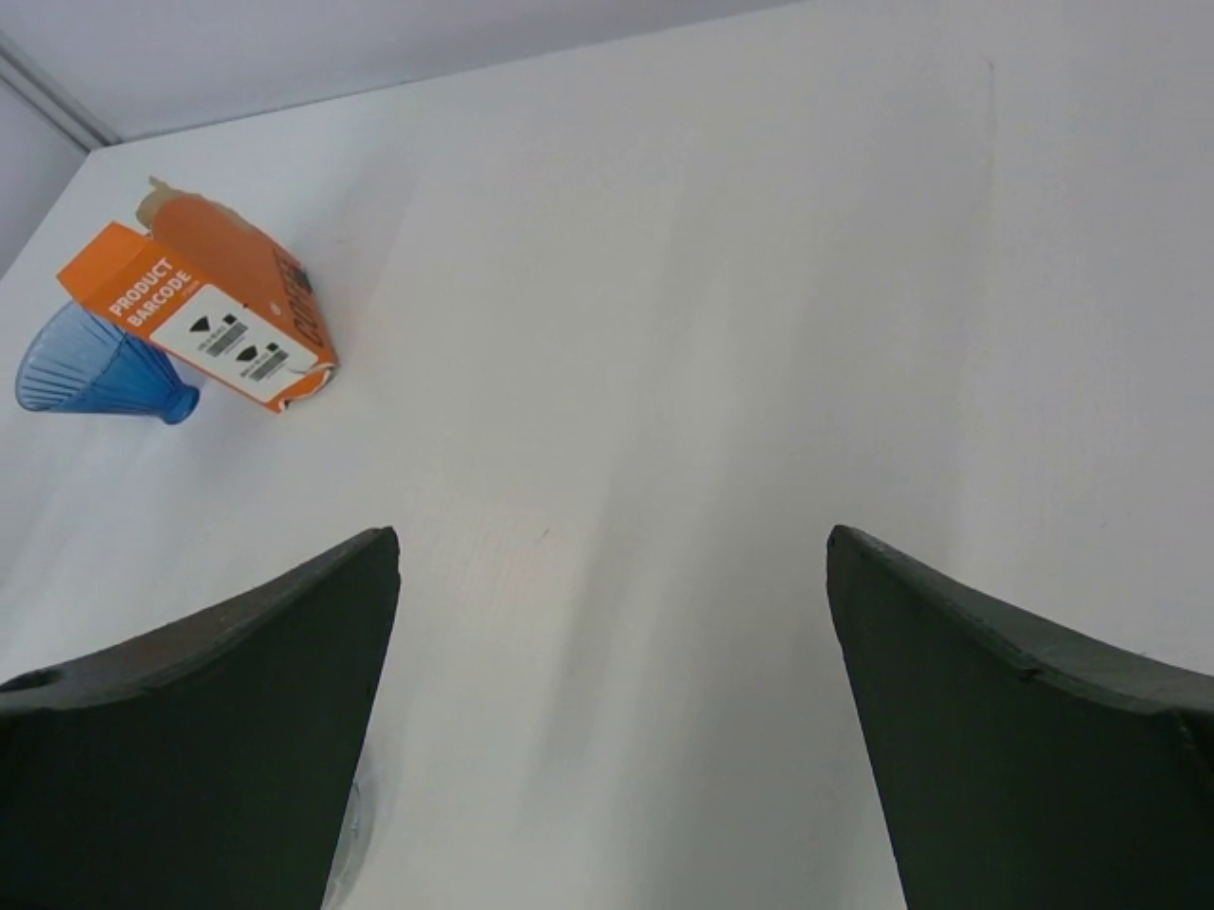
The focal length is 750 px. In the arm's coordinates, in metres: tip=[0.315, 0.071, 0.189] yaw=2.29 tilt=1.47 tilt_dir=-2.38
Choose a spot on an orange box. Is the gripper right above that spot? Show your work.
Orange box: pixel (200, 285)
Going straight down, the gripper lands at: (770, 730)
Offset right in the image ≈ -0.260 m
Offset up in the image ≈ 0.227 m
Image right, in the arm's axes = (cos(yaw), sin(yaw)) = (cos(2.29), sin(2.29)) = (-0.659, 0.752)
Image up, in the arm's axes = (-sin(yaw), cos(yaw)) = (-0.752, -0.659)
Move = offset right × image right + offset up × image up = -0.260 × (-0.659, 0.752) + 0.227 × (-0.752, -0.659) = (0.001, -0.345) m
Goal = tip + move = (0.315, 0.071) + (0.001, -0.345) = (0.316, -0.274) m
Distance to move = √(0.001² + (-0.345)²) = 0.345 m
Lined up (within 0.02 m)? 0.345 ≥ 0.02, so no
